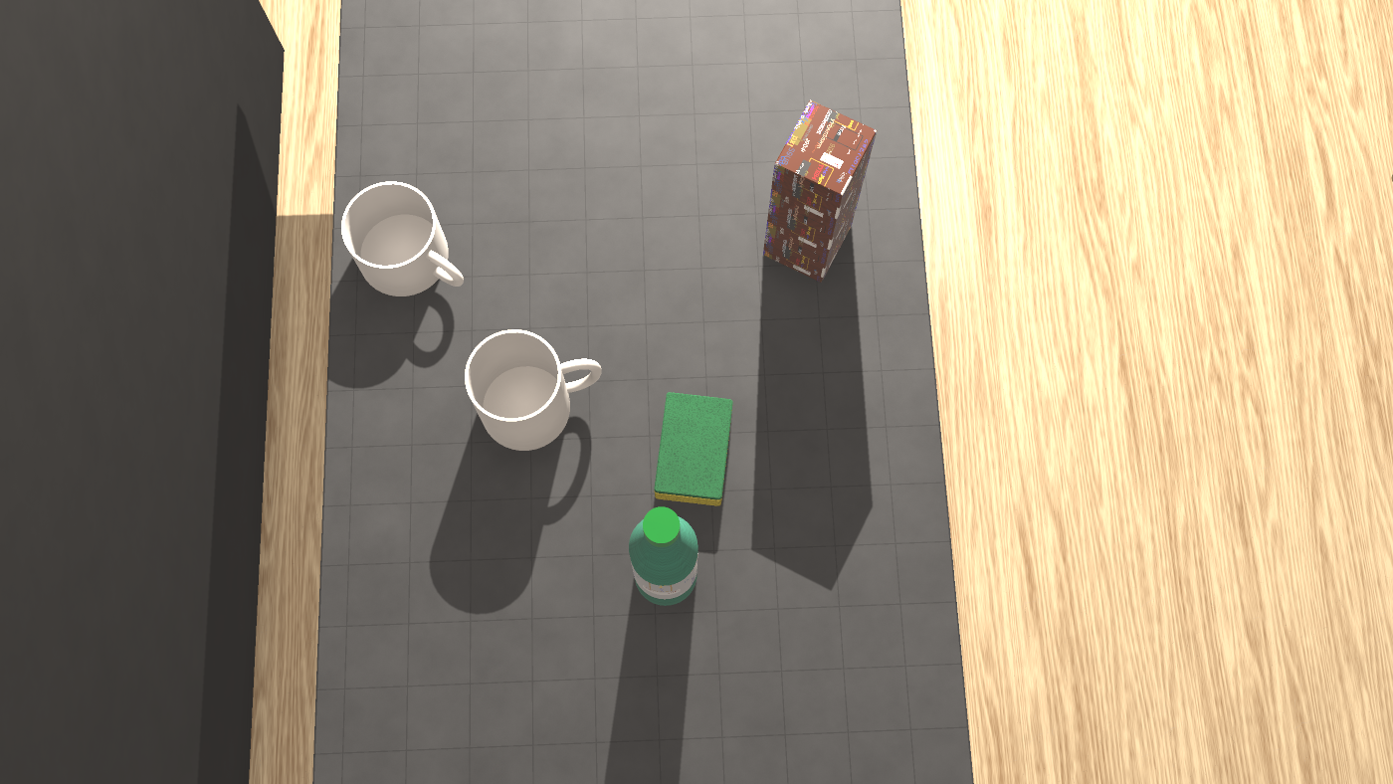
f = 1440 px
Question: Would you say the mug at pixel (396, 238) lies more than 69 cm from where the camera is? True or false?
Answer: True.

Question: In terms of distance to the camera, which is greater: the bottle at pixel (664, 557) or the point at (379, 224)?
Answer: The point at (379, 224).

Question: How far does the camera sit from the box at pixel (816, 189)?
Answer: 128 cm.

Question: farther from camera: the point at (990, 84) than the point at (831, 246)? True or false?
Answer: True.

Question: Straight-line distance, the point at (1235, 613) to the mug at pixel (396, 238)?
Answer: 128 cm.

